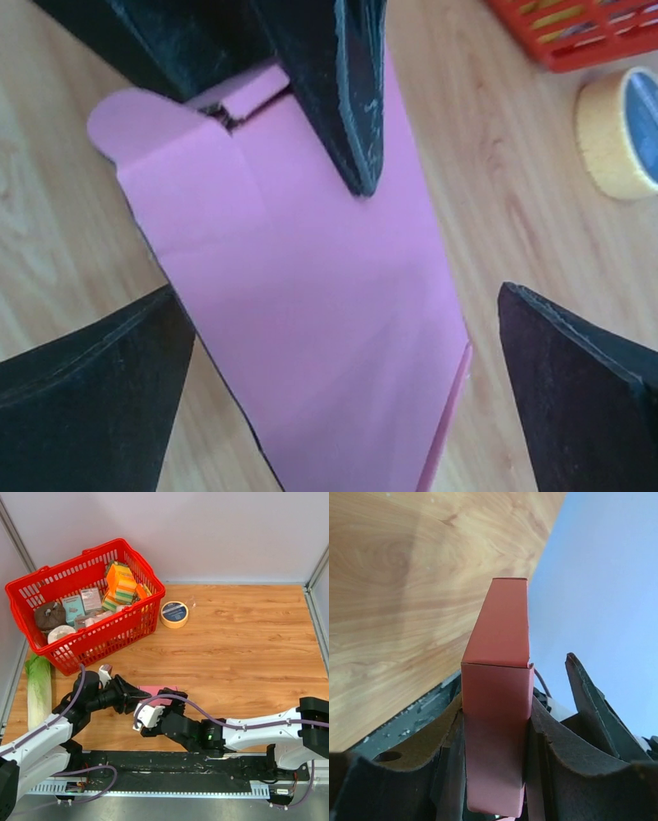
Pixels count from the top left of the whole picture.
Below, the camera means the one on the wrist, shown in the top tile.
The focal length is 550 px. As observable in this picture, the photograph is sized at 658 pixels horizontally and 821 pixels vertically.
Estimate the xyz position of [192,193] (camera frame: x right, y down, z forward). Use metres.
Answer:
(-0.024, -0.010, 0.099)

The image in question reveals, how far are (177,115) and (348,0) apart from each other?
3.7 cm

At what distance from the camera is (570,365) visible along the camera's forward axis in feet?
0.329

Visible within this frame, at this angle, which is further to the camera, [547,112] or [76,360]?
[547,112]

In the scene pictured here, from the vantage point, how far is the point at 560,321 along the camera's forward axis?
0.359ft

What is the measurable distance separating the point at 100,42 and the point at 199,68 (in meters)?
0.024

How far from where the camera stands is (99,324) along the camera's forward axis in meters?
0.115

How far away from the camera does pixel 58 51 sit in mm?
216

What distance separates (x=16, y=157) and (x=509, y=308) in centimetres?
18.0

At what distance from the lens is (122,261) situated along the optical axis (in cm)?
22.0

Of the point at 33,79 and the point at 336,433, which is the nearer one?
the point at 336,433

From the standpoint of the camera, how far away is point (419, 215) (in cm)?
14.9

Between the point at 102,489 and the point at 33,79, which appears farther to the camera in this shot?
the point at 33,79

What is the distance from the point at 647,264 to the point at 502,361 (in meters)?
0.228

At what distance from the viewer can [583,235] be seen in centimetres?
42.3

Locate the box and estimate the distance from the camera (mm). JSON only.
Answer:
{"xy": [325, 276], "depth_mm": 123}

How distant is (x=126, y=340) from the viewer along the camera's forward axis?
106mm

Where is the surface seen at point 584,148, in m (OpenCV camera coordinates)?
(0.207, -0.079, 0.432)
